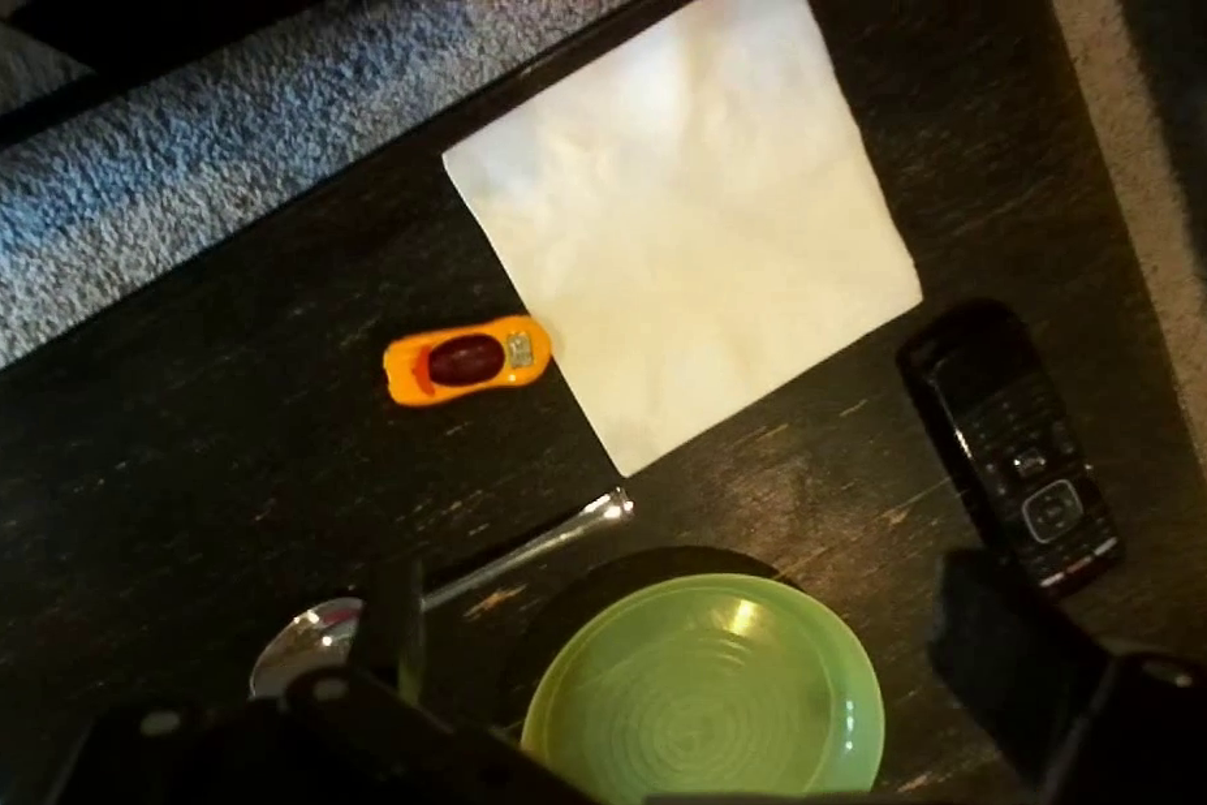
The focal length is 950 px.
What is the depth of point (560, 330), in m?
0.43
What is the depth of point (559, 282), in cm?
42.4
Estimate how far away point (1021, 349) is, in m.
0.44
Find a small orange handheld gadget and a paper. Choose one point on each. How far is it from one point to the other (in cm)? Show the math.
Small orange handheld gadget: at (445, 362), depth: about 41.4 cm
Paper: at (671, 193), depth: about 41.9 cm
Offset in the image plane: about 12.4 cm
Depth offset = 41.9 - 41.4 = 0.5 cm
Total distance = sqrt(offset in the image plane^2 + depth offset^2) = sqrt(12.4^2 + 0.5^2) = 12.4 cm
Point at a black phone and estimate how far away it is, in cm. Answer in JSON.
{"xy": [971, 369], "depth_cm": 43.9}
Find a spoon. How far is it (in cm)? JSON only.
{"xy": [313, 642], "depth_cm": 45.2}
